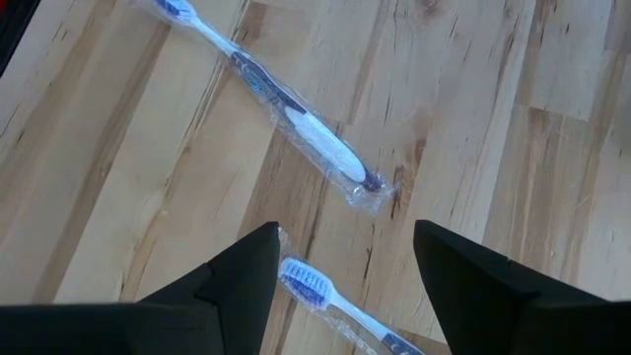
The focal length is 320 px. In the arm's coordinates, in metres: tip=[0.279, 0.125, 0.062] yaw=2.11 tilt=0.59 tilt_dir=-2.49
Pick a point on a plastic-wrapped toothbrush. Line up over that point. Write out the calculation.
Plastic-wrapped toothbrush: at (367, 190)
Going straight down, the gripper lands at: (351, 238)
Error right in the picture ≈ 0.009 m
Error up in the picture ≈ 0.026 m
Picture right, in the arm's axes = (cos(yaw), sin(yaw)) = (cos(2.11), sin(2.11)) = (-0.513, 0.858)
Picture up, in the arm's axes = (-sin(yaw), cos(yaw)) = (-0.858, -0.513)
Move = error right * picture right + error up * picture up = 0.009 * (-0.513, 0.858) + 0.026 * (-0.858, -0.513) = (-0.027, -0.006) m
New position = tip + move = (0.279, 0.125) + (-0.027, -0.006) = (0.252, 0.119) m
Length of the move = sqrt((-0.027)^2 + (-0.006)^2) = 0.028 m
Already lined up (within 0.02 m)? 0.028 >= 0.02, so no
